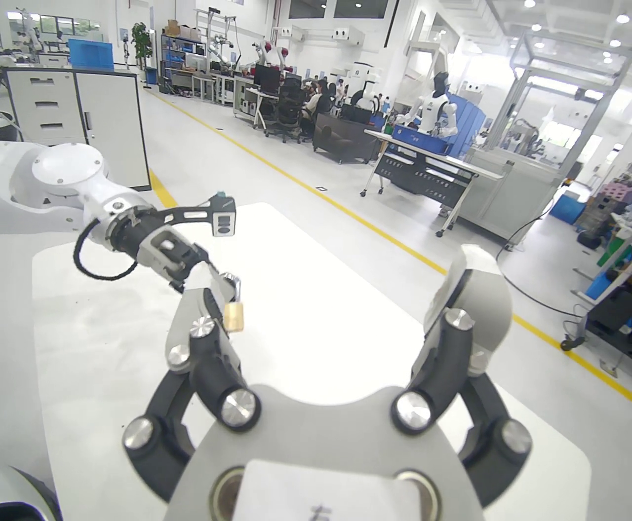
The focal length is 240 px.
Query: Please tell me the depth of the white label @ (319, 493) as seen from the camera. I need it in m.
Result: It's 0.04 m away.
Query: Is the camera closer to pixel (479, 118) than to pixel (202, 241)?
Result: No
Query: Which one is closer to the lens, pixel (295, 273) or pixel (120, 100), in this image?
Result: Pixel (295, 273) is nearer the lens.
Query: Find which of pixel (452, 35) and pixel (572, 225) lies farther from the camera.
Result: The farther one is pixel (452, 35).
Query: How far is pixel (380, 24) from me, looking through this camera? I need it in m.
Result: 5.23 m.
